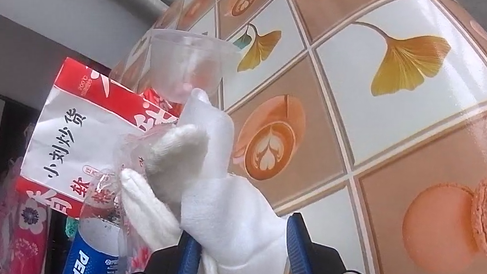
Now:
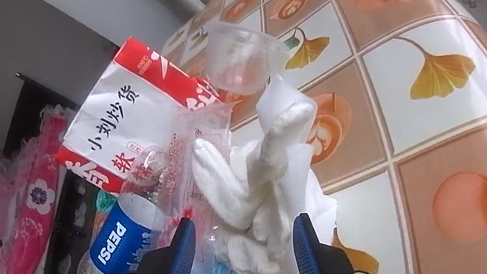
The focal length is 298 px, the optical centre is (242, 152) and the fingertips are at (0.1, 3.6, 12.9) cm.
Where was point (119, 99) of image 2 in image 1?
[66, 123]
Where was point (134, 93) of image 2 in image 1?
[80, 116]
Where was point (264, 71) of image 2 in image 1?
[217, 75]
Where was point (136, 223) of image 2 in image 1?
[97, 251]
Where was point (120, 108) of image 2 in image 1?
[69, 133]
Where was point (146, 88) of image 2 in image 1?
[91, 109]
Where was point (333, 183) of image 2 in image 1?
[286, 203]
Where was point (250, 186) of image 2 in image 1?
[178, 221]
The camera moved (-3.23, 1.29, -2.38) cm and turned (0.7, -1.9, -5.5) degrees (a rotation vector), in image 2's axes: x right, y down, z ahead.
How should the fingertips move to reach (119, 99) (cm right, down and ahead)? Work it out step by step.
Match in image 1: (66, 123)
Lens distortion: too large to triangulate
Depth ≈ 27.2 cm
Right of the camera ≈ -12.1 cm
Down from the camera ≈ -5.2 cm
Offset = (right, down, depth) - fingertips = (-12.1, -5.2, 27.2) - (0.1, 3.6, 12.9) = (-12.2, -8.8, 14.3) cm
Between the fingers? no
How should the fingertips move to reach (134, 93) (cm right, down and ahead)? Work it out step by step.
Match in image 1: (80, 116)
Lens distortion: too large to triangulate
Depth ≈ 27.3 cm
Right of the camera ≈ -10.5 cm
Down from the camera ≈ -5.7 cm
Offset = (right, down, depth) - fingertips = (-10.5, -5.7, 27.3) - (0.1, 3.6, 12.9) = (-10.6, -9.3, 14.4) cm
Between the fingers? no
